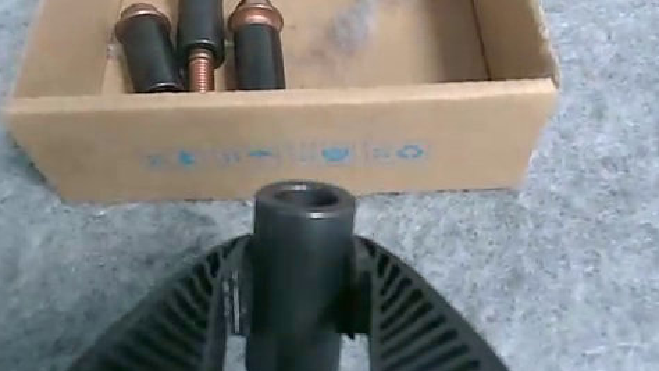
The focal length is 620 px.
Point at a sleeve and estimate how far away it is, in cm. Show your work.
Position in the image: (299, 314)
Endpoints: (250, 286), (353, 286)
Apparent span = 353 - 250 = 103 px
True span ≈ 2.0 cm
Distance from the camera = focal length · true span / apparent span = 620 · 2.0 / 103 = 12.0 cm
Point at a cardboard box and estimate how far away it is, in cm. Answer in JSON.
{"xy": [289, 147], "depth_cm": 18.3}
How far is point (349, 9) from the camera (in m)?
0.26
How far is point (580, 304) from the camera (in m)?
0.18
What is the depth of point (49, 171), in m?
0.19
